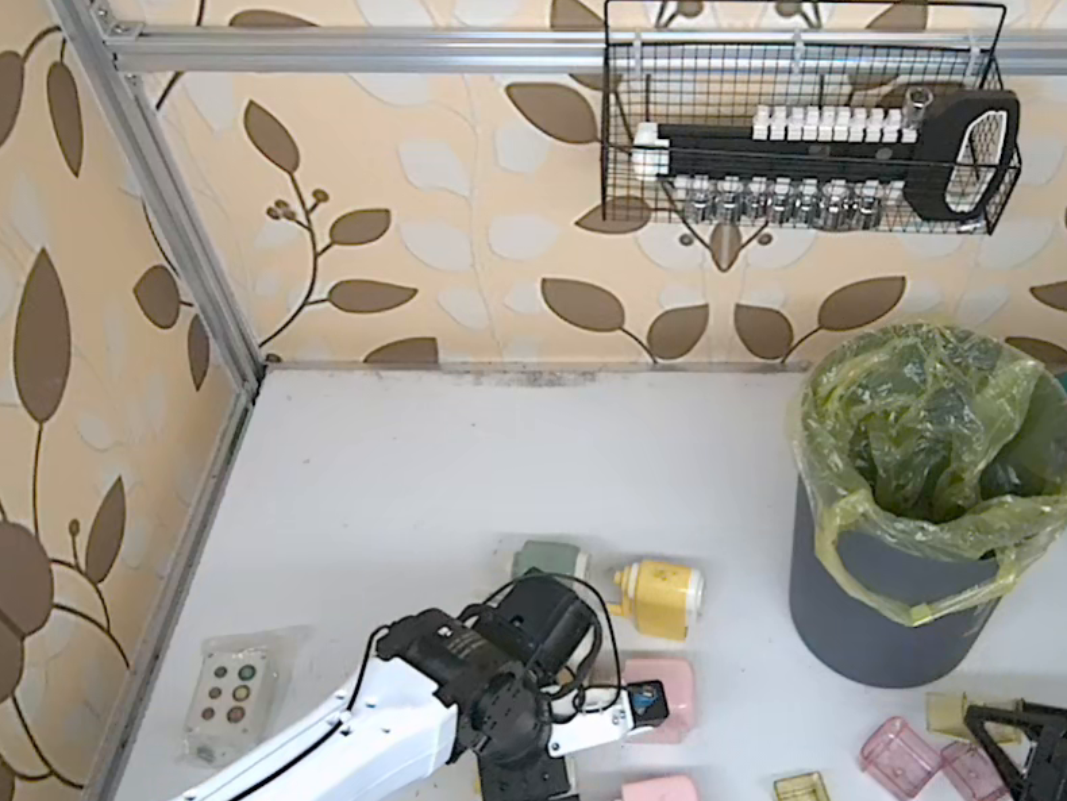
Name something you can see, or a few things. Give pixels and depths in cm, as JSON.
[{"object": "socket set holder black", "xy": [943, 157], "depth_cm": 84.8}, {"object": "green plastic bin liner", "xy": [933, 459], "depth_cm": 90.5}]
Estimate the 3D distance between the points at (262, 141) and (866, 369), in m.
0.666
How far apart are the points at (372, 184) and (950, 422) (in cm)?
65.4
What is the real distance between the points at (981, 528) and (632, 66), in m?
0.535
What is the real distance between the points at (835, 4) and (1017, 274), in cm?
40.3
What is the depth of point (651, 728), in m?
0.763
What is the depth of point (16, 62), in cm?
84.8
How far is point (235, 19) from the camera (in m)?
0.931
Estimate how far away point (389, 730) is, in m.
0.536
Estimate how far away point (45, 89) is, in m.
0.884
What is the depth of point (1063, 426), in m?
0.802
